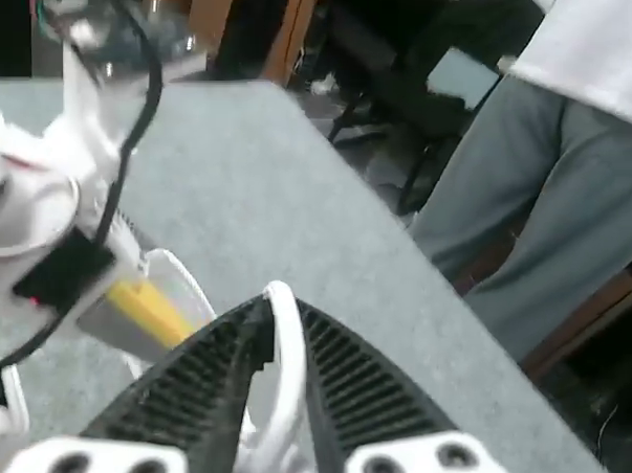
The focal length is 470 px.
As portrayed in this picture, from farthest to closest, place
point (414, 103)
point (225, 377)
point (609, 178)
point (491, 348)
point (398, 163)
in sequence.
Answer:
point (398, 163) → point (414, 103) → point (609, 178) → point (491, 348) → point (225, 377)

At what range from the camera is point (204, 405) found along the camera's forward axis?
0.090 metres

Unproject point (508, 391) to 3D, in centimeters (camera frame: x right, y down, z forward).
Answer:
(21.0, 16.9, 52.7)

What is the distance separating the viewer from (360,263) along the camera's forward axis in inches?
22.73

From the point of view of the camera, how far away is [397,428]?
0.285 ft

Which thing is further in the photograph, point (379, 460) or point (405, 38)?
point (405, 38)

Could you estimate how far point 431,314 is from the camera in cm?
56.3

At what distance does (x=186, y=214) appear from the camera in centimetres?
52.9

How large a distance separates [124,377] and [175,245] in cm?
15.0

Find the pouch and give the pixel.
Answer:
(285, 374)

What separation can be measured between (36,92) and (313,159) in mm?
360

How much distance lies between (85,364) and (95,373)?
0.037 feet

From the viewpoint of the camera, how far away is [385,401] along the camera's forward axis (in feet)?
0.305

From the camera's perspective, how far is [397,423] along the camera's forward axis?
0.288 ft

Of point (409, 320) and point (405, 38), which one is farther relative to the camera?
point (405, 38)

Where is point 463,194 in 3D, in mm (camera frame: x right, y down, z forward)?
(298, -86, 964)

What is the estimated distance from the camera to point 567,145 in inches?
31.74

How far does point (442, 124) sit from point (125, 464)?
1716mm
